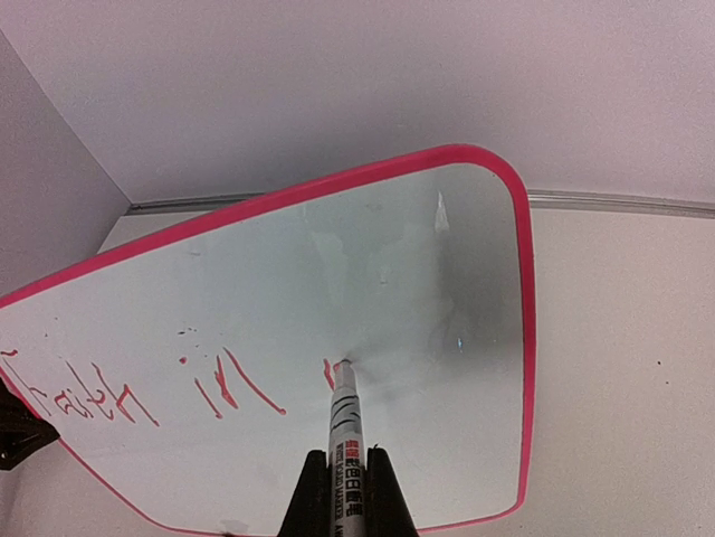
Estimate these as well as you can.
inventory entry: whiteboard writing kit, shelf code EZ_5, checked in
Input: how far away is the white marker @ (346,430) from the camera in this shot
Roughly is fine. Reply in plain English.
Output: The white marker @ (346,430) sits about 0.10 m away.
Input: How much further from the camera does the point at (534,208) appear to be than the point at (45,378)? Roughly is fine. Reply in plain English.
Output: 0.25 m more distance.
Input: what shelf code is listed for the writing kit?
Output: EZ_5
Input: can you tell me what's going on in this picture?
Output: a gripper is holding a marker against a whiteboard with a pinkish-red border and writing on it in red.
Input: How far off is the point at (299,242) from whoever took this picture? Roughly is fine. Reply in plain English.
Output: Its depth is about 0.14 m.
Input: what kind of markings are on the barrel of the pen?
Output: it has printed lettering running along it, with some dark curved stripes nearer the tip.
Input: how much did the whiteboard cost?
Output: can't tell from the photo
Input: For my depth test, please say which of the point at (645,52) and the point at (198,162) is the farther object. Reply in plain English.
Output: The point at (198,162) sits farther back.
